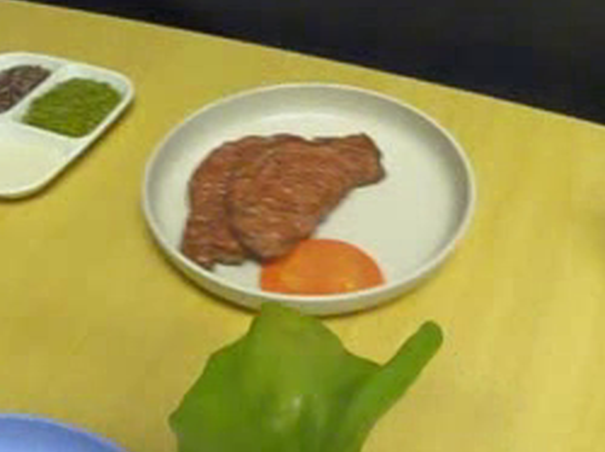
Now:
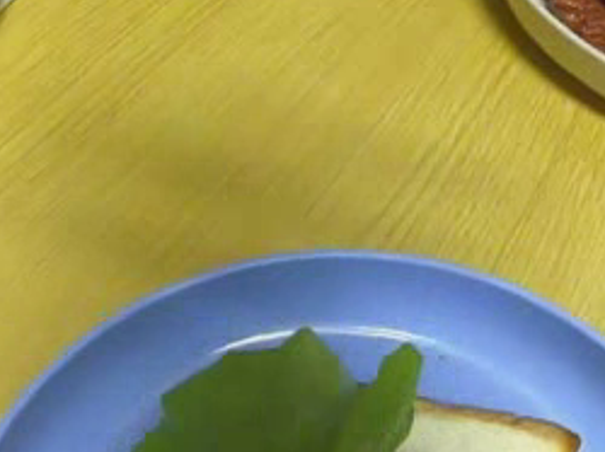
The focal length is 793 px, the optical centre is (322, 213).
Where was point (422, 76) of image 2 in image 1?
[88, 285]
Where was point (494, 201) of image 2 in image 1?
[119, 373]
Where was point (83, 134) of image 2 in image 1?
out of view
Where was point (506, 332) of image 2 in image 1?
out of view
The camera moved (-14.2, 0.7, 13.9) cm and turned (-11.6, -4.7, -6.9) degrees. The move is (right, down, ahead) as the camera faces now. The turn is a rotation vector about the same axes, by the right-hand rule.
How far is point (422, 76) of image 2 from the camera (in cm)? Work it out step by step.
In image 1: (88, 285)
Lens distortion: too large to triangulate
Depth ≈ 32.5 cm
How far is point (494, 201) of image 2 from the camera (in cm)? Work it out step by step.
In image 1: (119, 373)
Lens distortion: too large to triangulate
Depth ≈ 28.4 cm
